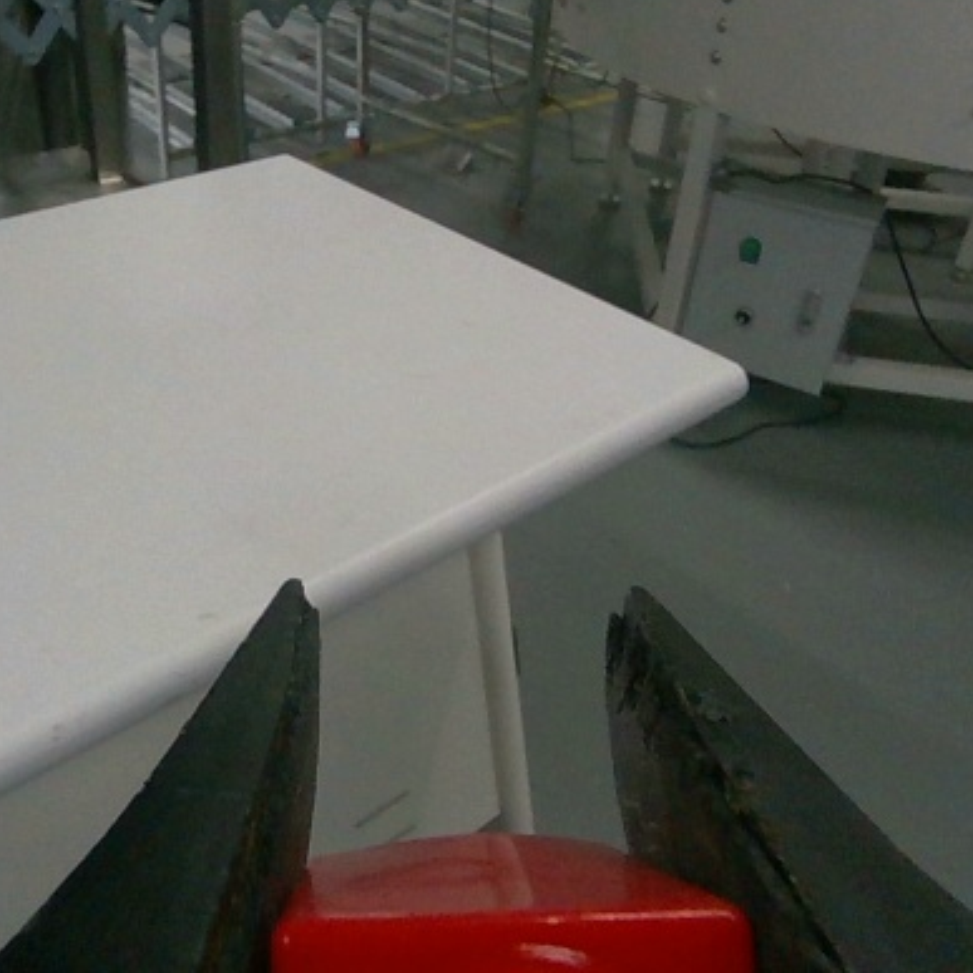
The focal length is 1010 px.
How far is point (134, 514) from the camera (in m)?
0.486
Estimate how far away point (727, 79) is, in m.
1.538
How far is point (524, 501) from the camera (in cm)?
50.7
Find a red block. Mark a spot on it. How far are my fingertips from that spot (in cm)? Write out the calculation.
Where the fingertips would meet: at (450, 627), depth ≈ 10.1 cm
Red block: at (514, 926), depth ≈ 6.5 cm
Ahead = object depth - fingertip depth = 6.5 - 10.1 = -3.6 cm
Right of the fingertips ≈ 0.1 cm
Down from the fingertips ≈ 1.1 cm
Straight-line distance = √(ahead² + right² + down²) = √((-3.6)² + 0.1² + 1.1²) = 3.8 cm
